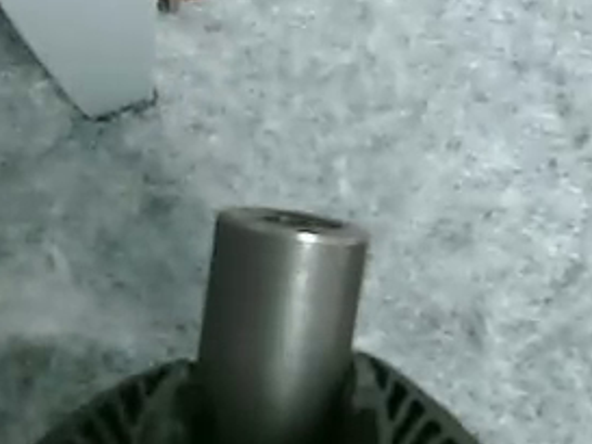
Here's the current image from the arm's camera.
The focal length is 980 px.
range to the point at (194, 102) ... 19.5 centimetres
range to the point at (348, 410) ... 12.0 centimetres
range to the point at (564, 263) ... 19.4 centimetres
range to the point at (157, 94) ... 19.4 centimetres
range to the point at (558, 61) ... 22.0 centimetres
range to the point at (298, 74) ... 20.4 centimetres
